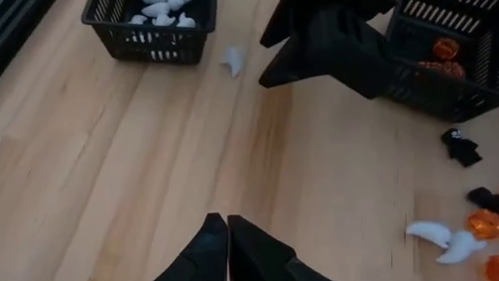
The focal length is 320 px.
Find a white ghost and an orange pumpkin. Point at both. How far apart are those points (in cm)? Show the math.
White ghost: pixel (433, 231), depth ~ 23.7 cm
Orange pumpkin: pixel (485, 223), depth ~ 24.5 cm
Offset across the image ~ 4.7 cm
Depth offset = 24.5 - 23.7 = 0.8 cm
Distance = sqrt(offset across the image**2 + depth offset**2) = sqrt(4.7**2 + 0.8**2) = 4.8 cm
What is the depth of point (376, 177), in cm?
26.8
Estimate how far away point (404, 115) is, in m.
0.298
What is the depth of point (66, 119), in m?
0.285
